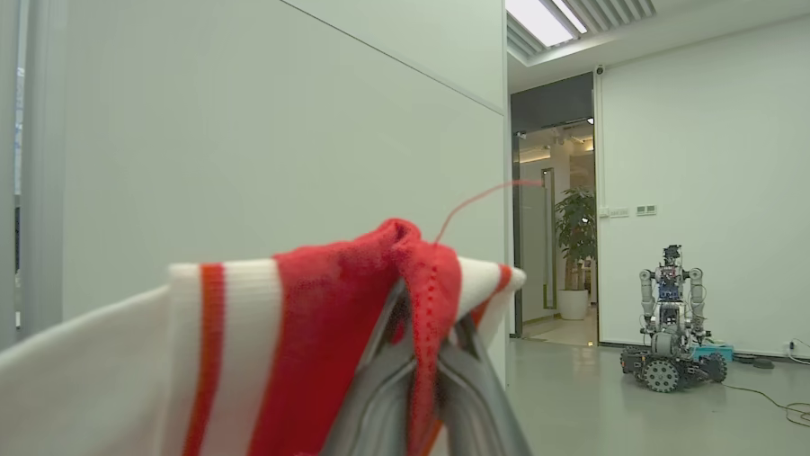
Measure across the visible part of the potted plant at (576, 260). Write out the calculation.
Actual size: about 124.4 cm
Endpoints: (575, 188), (578, 319)
Apparent size = sqrt((578 - 575)^2 + (319 - 188)^2) = 131 px
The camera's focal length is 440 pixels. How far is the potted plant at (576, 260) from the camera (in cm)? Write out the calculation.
Distance from the camera = focal length * actual size / apparent size = 440 * 124.4 / 131 = 417.8 cm
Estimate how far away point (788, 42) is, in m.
2.686
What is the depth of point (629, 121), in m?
3.314
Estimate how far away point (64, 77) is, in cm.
39.6
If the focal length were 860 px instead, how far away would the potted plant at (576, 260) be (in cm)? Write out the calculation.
Distance from the camera = focal length * actual size / apparent size = 860 * 124.4 / 131 = 816.7 cm
